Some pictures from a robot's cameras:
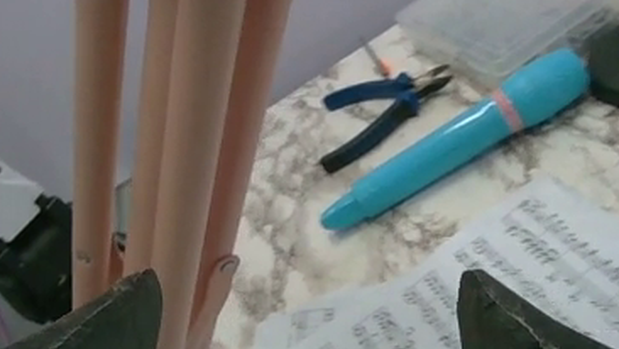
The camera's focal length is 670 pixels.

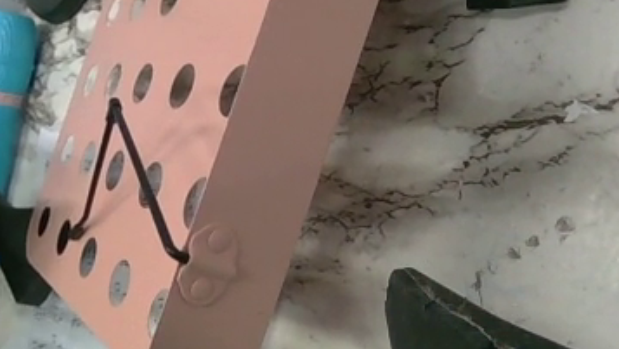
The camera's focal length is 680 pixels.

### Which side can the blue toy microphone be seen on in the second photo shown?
Left

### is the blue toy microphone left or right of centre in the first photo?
Right

